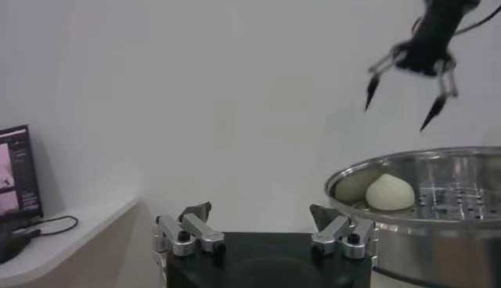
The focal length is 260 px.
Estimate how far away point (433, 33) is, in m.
0.375
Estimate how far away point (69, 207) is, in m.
0.725
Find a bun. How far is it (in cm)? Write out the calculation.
Position in the image: (389, 193)
Edges: (389, 174), (389, 210)
Size in the image = 210 - 174 = 36 px
Real size ~ 6.3 cm
Distance from the camera = focal length * real size / size in the image = 260 * 6.3 / 36 = 45.5 cm
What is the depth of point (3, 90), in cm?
69.5
